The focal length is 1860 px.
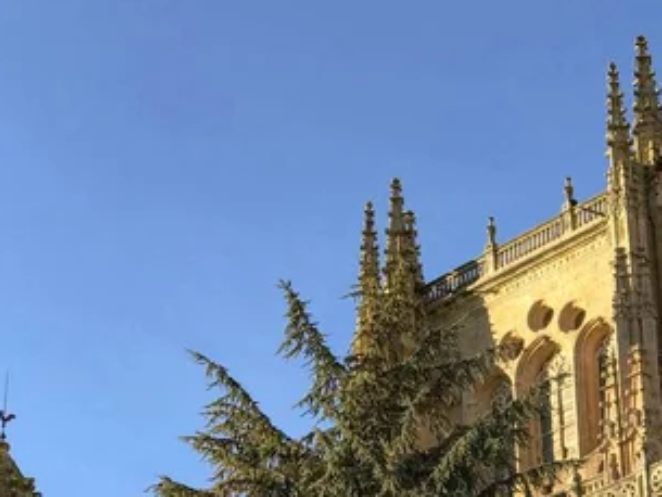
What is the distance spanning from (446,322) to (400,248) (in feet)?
7.02

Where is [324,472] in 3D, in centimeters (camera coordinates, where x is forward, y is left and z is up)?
(2575, 9, -309)

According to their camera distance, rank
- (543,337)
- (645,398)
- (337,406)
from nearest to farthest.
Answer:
(337,406) < (645,398) < (543,337)

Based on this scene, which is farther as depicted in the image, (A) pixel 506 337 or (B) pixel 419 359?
(A) pixel 506 337

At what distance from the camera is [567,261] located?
142 ft

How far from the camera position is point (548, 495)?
90.2 feet

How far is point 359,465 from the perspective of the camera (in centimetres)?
2552

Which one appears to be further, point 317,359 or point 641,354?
point 641,354

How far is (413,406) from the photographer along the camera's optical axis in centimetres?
2617

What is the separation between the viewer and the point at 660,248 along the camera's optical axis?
39461 mm

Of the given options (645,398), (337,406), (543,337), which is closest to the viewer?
(337,406)

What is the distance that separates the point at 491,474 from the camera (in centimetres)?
3516

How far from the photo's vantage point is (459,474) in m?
25.3

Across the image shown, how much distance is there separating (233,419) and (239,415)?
0.38 ft

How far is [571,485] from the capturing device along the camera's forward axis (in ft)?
111

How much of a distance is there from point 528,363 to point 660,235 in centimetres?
543

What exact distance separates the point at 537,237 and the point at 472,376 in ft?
56.6

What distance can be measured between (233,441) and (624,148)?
1623 cm

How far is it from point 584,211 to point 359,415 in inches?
715

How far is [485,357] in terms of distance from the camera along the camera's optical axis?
27.7 m

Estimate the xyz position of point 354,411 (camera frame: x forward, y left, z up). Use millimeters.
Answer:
(26204, -337, -2294)

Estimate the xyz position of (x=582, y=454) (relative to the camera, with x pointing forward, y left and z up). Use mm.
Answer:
(40409, -5488, -4495)

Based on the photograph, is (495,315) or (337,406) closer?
(337,406)
